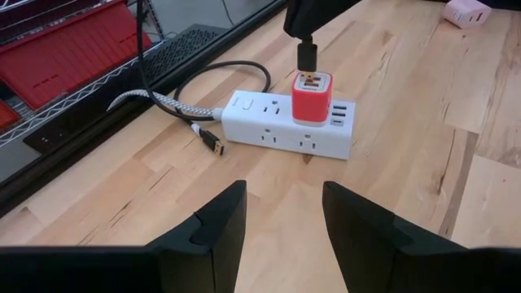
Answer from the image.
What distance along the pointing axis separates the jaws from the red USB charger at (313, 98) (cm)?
That'd be 12.4 centimetres.
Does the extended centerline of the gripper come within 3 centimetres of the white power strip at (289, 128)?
yep
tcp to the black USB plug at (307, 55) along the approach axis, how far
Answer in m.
Approx. 0.115 metres.
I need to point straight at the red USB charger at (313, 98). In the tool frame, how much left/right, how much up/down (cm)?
It's 3.2 centimetres right and 2.0 centimetres up in the gripper's frame.
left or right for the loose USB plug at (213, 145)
Left, I think.
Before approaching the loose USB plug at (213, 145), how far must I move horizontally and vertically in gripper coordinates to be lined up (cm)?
The in-plane displacement from the gripper axis to the loose USB plug at (213, 145) amounts to 6.4 centimetres left and 3.9 centimetres down.
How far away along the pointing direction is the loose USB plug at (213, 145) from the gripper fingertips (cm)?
Looks like 17.4 centimetres.
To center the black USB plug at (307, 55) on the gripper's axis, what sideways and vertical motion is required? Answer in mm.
The sideways and vertical offset from the gripper's axis to the black USB plug at (307, 55) is 23 millimetres right and 54 millimetres up.
